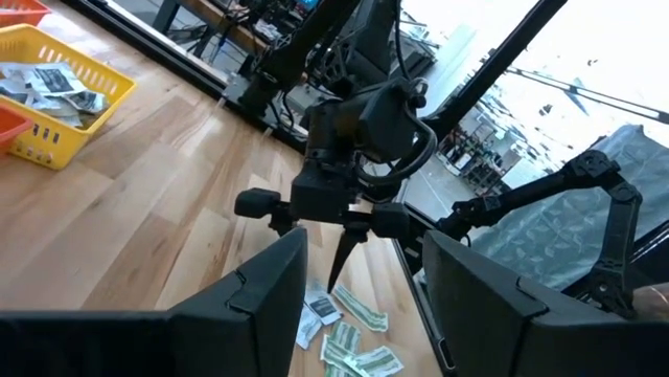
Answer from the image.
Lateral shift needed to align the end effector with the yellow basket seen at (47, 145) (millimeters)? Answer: Best guess: 259mm left.
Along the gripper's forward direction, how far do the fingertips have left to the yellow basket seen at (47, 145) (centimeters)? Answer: It's 18.7cm.
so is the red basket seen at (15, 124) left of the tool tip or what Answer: yes
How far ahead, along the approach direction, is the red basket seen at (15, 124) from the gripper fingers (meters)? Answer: About 0.157m, forward only.
